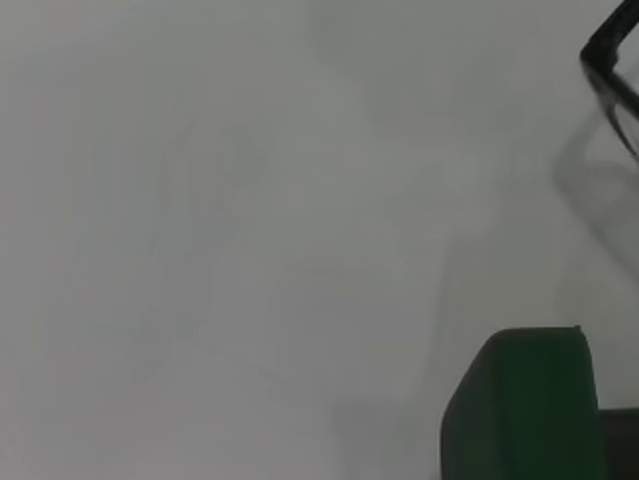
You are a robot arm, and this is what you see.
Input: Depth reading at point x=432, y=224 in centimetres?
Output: About 32.6 centimetres
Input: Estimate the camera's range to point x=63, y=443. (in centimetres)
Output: About 34.9 centimetres
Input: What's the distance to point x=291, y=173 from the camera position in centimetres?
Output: About 34.6 centimetres
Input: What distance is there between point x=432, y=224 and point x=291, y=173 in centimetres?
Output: About 4.7 centimetres
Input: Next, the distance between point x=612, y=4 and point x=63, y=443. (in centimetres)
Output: About 19.9 centimetres
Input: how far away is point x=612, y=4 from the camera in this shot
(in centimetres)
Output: About 32.6 centimetres
